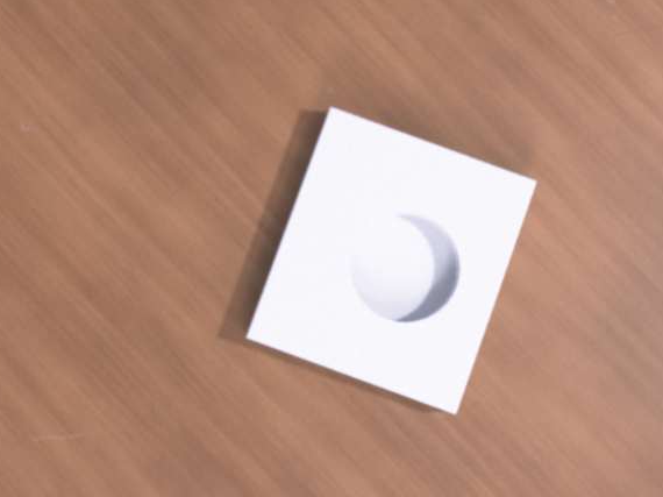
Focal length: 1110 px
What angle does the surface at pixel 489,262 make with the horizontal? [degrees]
0
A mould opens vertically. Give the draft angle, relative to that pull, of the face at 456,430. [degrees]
90
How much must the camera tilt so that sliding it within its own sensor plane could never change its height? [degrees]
4
